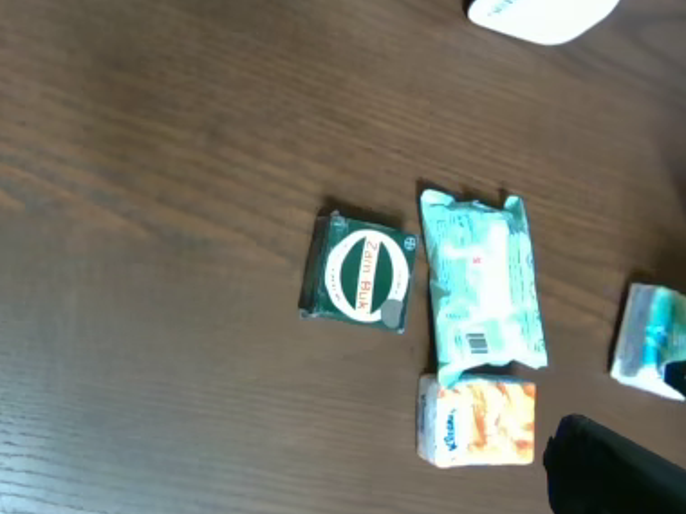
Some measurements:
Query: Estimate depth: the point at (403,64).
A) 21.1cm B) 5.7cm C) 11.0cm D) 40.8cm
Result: D
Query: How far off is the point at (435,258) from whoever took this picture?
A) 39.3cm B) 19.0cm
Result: A
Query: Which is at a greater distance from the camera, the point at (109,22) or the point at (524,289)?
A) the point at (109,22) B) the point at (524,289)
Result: B
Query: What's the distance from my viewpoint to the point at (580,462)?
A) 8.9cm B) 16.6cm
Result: A
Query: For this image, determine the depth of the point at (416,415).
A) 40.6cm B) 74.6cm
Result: A
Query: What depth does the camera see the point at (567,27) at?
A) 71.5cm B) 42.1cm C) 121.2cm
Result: B
